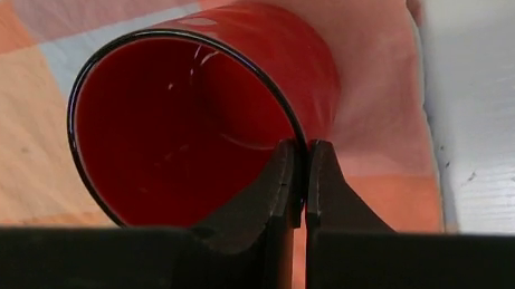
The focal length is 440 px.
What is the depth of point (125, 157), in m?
0.166
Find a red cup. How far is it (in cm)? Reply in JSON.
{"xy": [183, 106], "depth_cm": 20.7}
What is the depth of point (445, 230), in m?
0.225
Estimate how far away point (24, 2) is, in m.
0.237
